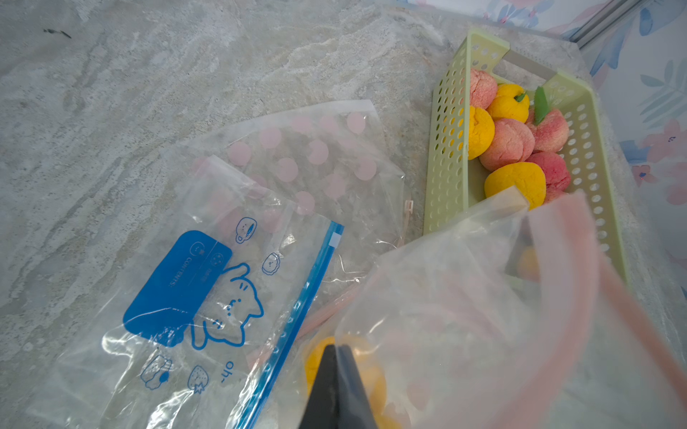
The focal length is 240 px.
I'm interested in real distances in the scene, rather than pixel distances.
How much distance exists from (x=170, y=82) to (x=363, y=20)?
0.285m

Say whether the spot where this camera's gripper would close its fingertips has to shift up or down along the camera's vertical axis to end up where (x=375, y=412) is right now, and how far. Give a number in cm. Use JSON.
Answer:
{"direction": "down", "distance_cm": 5.9}

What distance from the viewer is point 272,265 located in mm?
244

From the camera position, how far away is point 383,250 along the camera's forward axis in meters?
0.280

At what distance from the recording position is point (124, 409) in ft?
0.624

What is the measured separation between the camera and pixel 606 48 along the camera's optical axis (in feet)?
1.716

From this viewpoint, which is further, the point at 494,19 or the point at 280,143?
the point at 494,19

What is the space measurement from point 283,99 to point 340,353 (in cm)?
28.6

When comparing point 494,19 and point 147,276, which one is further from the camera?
point 494,19

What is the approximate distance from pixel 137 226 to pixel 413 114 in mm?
352

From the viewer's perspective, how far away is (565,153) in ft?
1.127

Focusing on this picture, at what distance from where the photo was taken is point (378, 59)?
35.7 centimetres

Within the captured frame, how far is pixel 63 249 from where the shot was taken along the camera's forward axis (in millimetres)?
205

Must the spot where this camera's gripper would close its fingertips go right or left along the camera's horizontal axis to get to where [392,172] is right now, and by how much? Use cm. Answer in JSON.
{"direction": "right", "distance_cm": 7.0}

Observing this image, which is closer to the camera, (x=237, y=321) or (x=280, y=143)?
(x=237, y=321)

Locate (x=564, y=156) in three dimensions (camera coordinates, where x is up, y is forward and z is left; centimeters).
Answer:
(8.2, 34.4, -32.4)

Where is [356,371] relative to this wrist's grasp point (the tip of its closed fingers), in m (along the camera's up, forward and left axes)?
(0.004, -0.017, -0.006)

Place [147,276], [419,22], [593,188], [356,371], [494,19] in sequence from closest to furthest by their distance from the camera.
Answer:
[356,371], [147,276], [593,188], [419,22], [494,19]

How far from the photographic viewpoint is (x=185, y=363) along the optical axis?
207mm

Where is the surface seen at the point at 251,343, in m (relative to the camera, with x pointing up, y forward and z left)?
(-0.109, 0.223, 0.081)

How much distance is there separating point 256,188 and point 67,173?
0.537 ft

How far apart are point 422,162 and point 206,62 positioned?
292 millimetres

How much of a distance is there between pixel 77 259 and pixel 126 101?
0.151 metres

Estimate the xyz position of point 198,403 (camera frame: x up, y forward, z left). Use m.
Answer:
(-0.147, 0.203, 0.118)

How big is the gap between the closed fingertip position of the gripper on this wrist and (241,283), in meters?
0.167

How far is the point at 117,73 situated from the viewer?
252 mm

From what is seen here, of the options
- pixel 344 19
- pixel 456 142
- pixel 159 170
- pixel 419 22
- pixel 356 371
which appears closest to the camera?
pixel 356 371
